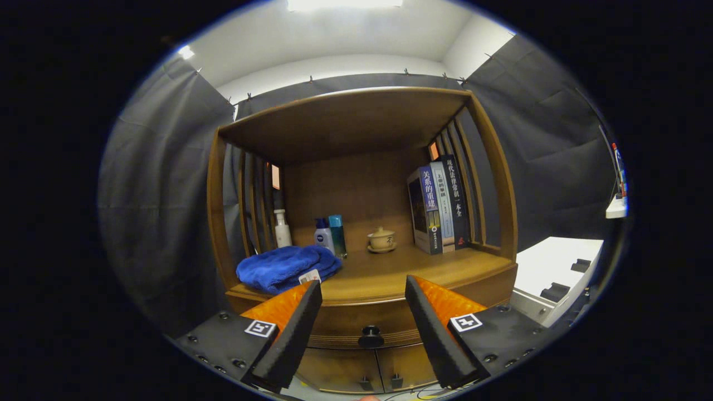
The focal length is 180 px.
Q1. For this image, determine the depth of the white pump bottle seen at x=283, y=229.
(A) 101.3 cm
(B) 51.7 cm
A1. B

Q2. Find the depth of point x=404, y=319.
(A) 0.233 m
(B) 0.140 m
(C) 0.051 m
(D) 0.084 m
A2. A

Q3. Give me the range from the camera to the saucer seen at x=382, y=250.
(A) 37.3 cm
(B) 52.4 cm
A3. B

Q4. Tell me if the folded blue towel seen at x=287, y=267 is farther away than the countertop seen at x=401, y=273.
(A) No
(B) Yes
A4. A

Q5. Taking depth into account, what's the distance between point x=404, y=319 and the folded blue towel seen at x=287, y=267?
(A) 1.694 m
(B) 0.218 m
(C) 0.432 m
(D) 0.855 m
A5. B

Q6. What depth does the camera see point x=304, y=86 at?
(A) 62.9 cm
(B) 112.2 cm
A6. B

